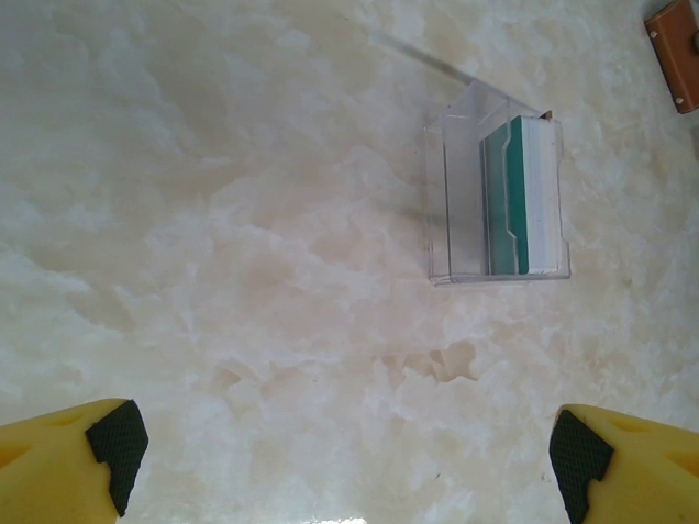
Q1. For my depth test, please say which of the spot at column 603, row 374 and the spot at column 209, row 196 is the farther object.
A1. spot at column 603, row 374

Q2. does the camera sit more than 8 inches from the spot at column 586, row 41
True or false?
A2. True

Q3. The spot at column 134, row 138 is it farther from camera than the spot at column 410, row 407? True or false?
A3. False

